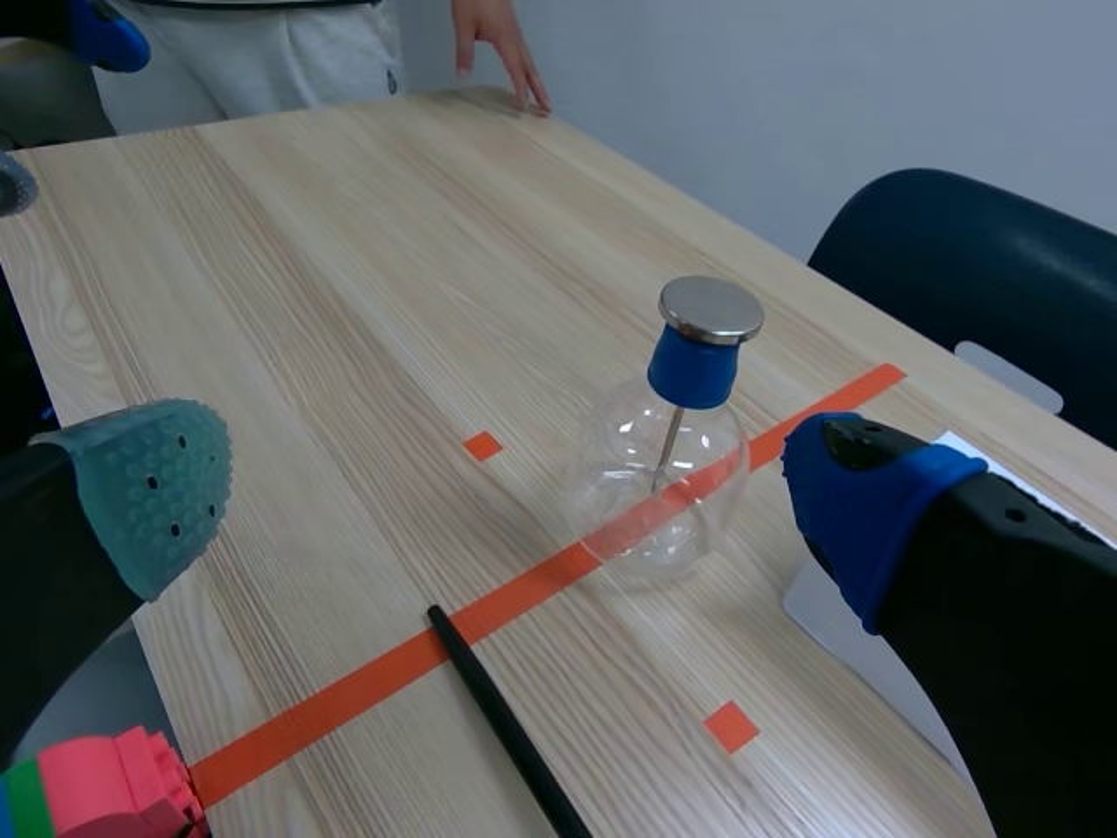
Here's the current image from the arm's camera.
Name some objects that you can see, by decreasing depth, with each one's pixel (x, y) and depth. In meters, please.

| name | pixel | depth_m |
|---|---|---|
| dark blue chair | [957, 259] | 0.659 |
| clear glass bottle | [657, 477] | 0.329 |
| black stick | [559, 810] | 0.275 |
| pink toy block | [133, 784] | 0.249 |

